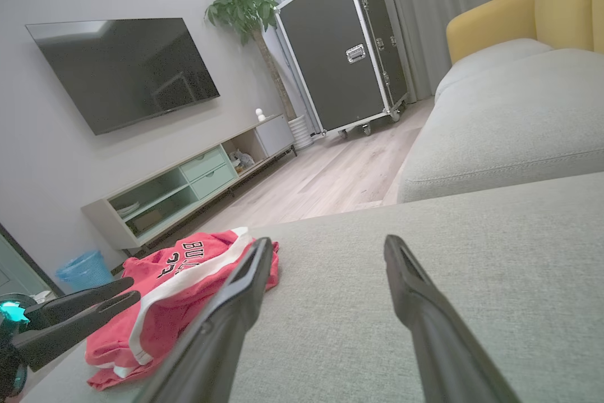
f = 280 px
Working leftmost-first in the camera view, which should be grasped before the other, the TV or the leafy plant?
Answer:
the TV
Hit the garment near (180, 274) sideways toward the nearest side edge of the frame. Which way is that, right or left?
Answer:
left
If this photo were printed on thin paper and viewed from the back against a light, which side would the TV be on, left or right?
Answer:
right
